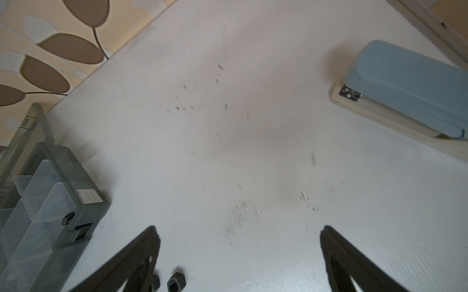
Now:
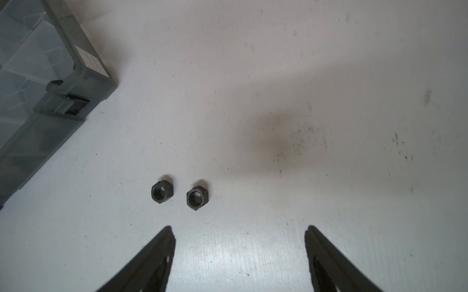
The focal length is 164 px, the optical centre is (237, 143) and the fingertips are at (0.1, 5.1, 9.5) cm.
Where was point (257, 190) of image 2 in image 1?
[218, 265]
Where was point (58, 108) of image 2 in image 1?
[69, 239]
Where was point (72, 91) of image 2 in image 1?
[78, 224]
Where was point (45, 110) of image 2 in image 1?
[61, 245]
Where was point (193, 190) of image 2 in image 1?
[171, 279]
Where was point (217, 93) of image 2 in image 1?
[177, 192]
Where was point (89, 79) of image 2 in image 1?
[89, 209]
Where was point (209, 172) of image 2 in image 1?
[182, 258]
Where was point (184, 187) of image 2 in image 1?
[166, 276]
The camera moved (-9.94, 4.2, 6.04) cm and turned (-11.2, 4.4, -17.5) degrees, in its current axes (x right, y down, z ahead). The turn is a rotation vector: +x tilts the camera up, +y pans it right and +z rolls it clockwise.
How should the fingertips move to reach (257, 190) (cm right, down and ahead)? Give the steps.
Same point in image 1: (218, 265)
Lens distortion: small
Without the rotation = (218, 265) rotated by (11.2, -4.4, 17.5) degrees = (180, 211)
Disparity in x = 180 − 257 = -77 px
Pixels from centre = 180 − 237 = -57 px
Depth = (focal length × move right − pixels from centre × move ahead) ÷ disparity = (164 × (-9.94) − (-57) × 6.04) ÷ (-77) = (-1630.16 − (-344.28)) ÷ (-77) = -1285.88 ÷ (-77) = 16.7 cm
Right of the camera ≈ 2.0 cm
Down from the camera ≈ 4.5 cm
Offset = (right, down, depth) − fingertips = (2.0, 4.5, 16.7) − (0.1, 5.1, 9.5) = (1.9, -0.6, 7.2) cm
Is that point where the fingertips would close? no
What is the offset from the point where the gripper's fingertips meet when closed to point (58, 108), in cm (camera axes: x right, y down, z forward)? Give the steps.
Same point in image 1: (69, 239)
Lens distortion: small, but non-square pixels can throw off triangulation
Depth ≈ 19.5 cm
Right of the camera ≈ -21.4 cm
Down from the camera ≈ -3.9 cm
Offset = (right, down, depth) − fingertips = (-21.4, -3.9, 19.5) − (0.1, 5.1, 9.5) = (-21.5, -9.0, 10.0) cm
Is that point where the fingertips would close? no
